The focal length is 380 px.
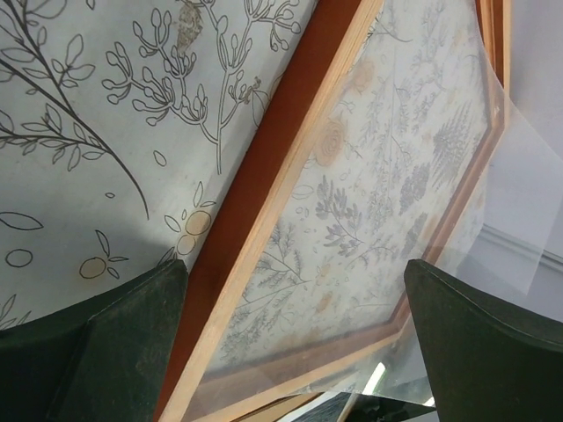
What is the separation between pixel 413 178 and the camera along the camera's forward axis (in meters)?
0.34

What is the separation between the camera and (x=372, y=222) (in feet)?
1.00

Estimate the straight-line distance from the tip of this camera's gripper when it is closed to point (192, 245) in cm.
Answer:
4.4

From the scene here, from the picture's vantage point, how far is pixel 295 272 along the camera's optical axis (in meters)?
0.24

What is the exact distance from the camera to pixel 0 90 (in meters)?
0.09

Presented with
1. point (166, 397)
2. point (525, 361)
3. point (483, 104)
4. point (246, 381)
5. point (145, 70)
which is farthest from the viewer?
point (483, 104)

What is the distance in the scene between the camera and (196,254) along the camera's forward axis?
161mm

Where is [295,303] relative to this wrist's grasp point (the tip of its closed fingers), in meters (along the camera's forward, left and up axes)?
(0.107, -0.003, -0.042)

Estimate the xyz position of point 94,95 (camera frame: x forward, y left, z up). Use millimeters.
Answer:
(104, 50, 31)

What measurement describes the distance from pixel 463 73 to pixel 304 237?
0.22 meters

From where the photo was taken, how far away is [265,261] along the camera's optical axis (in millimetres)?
204

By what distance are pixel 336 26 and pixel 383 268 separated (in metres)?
0.28

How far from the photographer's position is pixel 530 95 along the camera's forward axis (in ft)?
1.41

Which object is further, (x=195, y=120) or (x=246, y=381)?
(x=246, y=381)

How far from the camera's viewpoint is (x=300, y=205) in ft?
0.68

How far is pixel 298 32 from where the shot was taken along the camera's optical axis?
15.1 centimetres

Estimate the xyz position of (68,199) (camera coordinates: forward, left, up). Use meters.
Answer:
(0.110, 0.060, 0.003)

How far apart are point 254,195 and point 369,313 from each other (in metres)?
0.31

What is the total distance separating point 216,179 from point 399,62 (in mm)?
145

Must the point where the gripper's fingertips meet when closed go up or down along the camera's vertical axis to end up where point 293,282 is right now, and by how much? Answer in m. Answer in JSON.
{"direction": "down", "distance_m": 0.025}

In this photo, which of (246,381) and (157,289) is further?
(246,381)

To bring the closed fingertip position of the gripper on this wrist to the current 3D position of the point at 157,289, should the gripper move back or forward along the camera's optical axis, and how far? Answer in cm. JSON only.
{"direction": "back", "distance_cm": 3.0}

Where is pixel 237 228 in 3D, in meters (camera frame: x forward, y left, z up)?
(0.155, 0.017, -0.007)

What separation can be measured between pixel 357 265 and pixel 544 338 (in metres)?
0.26

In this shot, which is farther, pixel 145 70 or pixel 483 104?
pixel 483 104

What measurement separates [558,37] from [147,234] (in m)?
0.41

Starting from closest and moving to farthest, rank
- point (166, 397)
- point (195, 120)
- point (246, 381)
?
point (195, 120) → point (166, 397) → point (246, 381)
